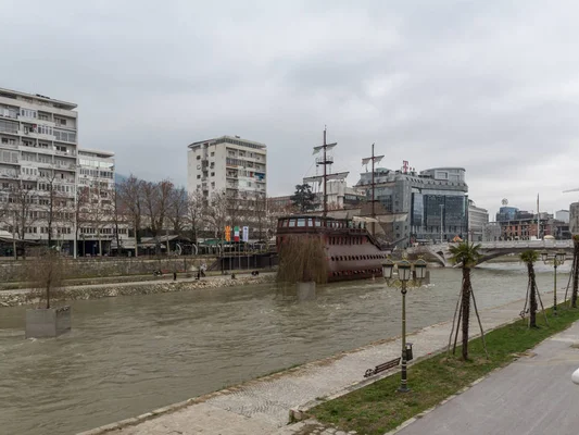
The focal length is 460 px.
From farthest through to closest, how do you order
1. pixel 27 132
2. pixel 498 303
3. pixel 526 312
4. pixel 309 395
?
pixel 27 132
pixel 498 303
pixel 526 312
pixel 309 395

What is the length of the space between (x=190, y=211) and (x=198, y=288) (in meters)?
31.6

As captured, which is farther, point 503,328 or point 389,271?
point 503,328

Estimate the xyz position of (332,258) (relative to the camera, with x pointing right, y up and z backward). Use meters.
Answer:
(5.24, -4.94, -55.27)

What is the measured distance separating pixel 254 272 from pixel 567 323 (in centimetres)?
3779

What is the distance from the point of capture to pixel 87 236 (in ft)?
233

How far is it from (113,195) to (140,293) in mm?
32201

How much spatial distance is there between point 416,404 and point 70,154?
247ft

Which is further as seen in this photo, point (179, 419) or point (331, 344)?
point (331, 344)

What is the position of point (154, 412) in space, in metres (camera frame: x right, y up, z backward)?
(-2.89, -4.18, -9.69)

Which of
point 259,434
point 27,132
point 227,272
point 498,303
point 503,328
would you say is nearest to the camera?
point 259,434

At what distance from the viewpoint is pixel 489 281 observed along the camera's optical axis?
56.8m

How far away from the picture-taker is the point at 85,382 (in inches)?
564

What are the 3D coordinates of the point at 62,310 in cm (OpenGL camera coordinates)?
(-1101, -451, -2181)

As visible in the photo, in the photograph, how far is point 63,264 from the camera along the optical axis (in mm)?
25110

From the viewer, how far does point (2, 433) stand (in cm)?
1040

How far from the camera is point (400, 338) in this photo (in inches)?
710

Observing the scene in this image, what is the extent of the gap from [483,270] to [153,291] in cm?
6008

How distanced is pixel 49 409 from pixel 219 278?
36309 mm

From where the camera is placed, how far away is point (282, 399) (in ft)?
34.8

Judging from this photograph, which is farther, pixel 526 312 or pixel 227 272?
pixel 227 272

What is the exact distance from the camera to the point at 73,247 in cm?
7035

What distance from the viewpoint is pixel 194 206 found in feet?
239
